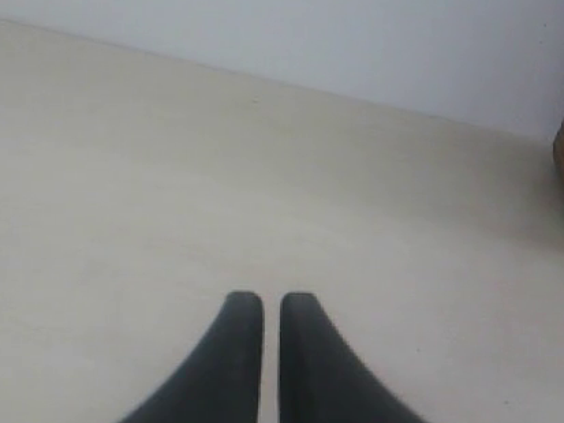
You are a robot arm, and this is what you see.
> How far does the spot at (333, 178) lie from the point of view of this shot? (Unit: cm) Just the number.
54.4
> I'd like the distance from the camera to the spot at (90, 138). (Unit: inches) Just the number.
20.9
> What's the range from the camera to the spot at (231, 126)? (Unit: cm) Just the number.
58.9
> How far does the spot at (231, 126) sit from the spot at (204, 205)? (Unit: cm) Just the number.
12.9
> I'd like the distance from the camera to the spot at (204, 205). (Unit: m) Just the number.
0.482
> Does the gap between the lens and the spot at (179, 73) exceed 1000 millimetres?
nope
